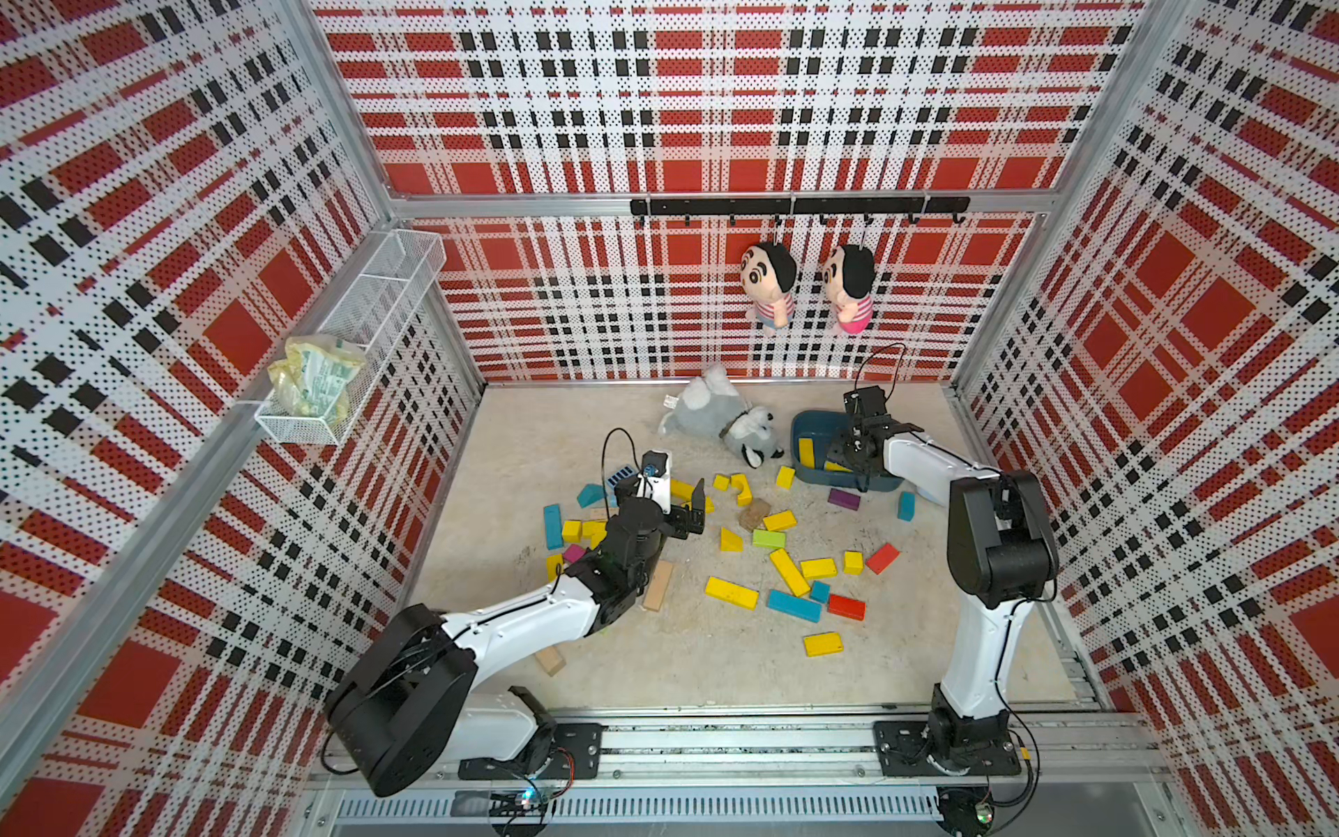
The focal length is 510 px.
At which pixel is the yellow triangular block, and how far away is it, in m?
(729, 541), 0.958 m
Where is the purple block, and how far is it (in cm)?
(846, 500), 102.5 cm
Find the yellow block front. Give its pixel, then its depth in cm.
(829, 642), 84.6 cm
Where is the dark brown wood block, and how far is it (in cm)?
(751, 519), 97.0 cm
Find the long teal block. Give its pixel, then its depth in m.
(780, 602), 0.901 m
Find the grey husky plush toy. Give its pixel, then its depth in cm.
(710, 402), 106.2 cm
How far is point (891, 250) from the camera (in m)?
1.02
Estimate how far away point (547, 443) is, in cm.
113.9
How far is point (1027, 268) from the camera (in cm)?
100.0
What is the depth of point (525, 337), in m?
1.18
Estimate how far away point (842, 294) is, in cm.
95.3
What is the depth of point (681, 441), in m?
1.12
